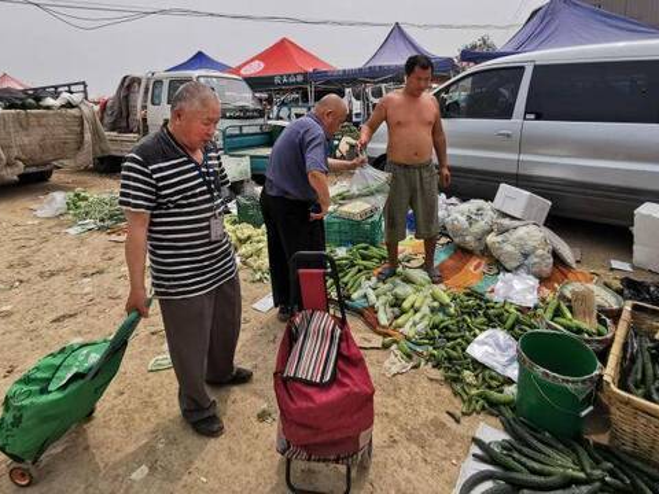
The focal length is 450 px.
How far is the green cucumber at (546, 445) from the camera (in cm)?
244.7
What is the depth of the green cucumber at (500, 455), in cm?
236.7
